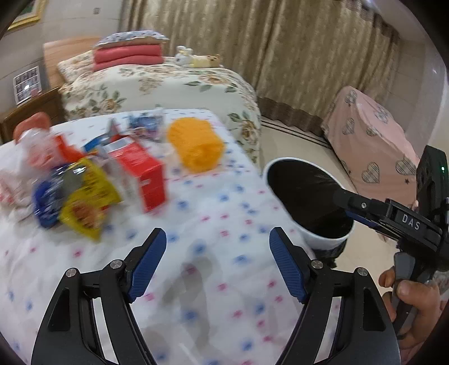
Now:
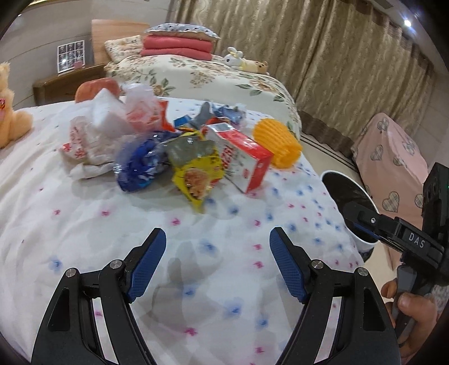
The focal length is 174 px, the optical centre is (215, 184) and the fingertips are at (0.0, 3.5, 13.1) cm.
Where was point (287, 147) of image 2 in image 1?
[201, 147]
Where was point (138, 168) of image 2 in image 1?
[39, 208]
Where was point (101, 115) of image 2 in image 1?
[19, 162]
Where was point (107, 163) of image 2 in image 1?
[29, 204]
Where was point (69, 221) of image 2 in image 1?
[14, 260]
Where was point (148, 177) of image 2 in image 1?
[50, 214]
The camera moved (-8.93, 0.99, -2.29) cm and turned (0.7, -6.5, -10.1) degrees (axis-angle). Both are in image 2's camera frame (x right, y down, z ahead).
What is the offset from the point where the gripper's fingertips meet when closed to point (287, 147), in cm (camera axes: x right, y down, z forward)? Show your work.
Same point in image 1: (201, 147)
Lens distortion: too large to triangulate
Depth by eye ≈ 22.6 cm
Right of the camera ≈ 10.1 cm
Down from the camera ≈ -5.2 cm
From the fingertips = (right, down, depth) − fingertips = (10.1, -5.2, 22.6) − (0.0, 3.5, 13.1) = (10.1, -8.7, 9.5) cm
Would the fingertips close on that exact spot? no
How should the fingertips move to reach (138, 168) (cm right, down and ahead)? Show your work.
Same point in image 1: (39, 208)
Lens distortion: too large to triangulate
Depth by eye ≈ 14.0 cm
Right of the camera ≈ -6.8 cm
Down from the camera ≈ -1.4 cm
From the fingertips = (right, down, depth) − fingertips = (-6.8, -1.4, 14.0) − (0.0, 3.5, 13.1) = (-6.8, -4.9, 0.9) cm
Would the fingertips close on that exact spot? no
